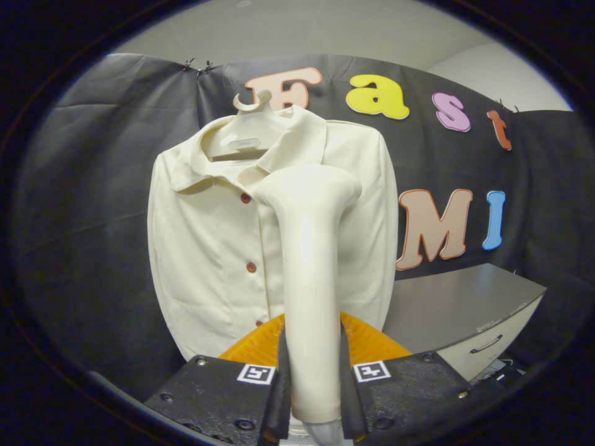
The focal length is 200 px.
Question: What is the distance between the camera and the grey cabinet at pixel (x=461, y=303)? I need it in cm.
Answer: Maybe 31.1 cm.

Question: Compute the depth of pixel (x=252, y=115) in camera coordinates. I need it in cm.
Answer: Somewhere near 26.7 cm.

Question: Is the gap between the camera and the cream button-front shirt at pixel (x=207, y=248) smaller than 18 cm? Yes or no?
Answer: no

